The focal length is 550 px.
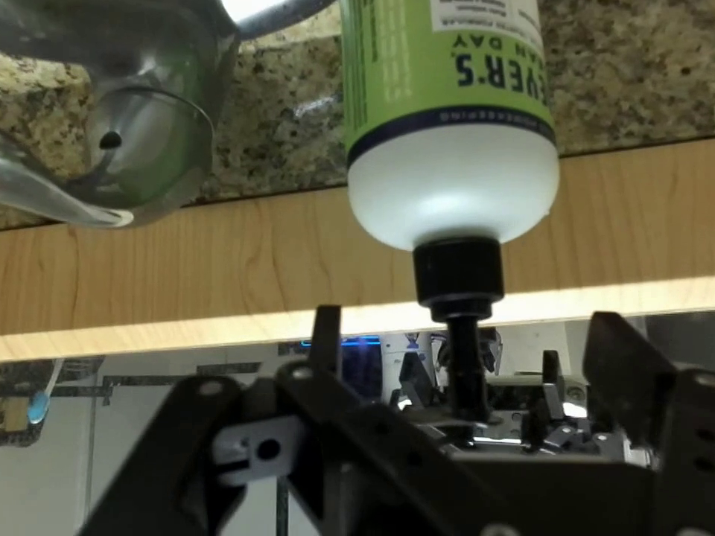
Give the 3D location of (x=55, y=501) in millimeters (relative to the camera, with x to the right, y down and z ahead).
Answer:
(-1451, 1125, 2661)

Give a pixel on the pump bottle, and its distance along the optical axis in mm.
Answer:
(449, 89), 156 mm

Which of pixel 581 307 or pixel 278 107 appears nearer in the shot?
pixel 581 307

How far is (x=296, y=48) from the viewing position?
28.1 centimetres

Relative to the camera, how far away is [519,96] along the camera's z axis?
0.160 metres

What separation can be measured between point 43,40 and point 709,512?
0.190 meters

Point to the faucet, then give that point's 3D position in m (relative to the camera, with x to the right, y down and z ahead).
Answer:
[147, 141], at (-0.073, -0.044, 0.191)

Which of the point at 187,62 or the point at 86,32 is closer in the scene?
the point at 86,32

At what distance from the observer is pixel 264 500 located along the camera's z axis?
2529 millimetres

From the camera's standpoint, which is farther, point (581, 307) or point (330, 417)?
point (581, 307)

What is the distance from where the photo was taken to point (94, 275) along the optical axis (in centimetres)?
27.4

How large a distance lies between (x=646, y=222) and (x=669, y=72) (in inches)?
2.77

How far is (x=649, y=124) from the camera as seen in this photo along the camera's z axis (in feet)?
0.751

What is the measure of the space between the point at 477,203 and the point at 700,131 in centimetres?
12.9

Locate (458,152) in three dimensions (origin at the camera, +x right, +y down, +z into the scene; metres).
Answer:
(0.029, -0.033, 0.155)

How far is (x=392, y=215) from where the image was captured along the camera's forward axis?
0.172 m

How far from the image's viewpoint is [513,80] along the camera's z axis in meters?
0.160

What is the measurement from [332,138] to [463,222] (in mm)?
119

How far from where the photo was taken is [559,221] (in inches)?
8.89
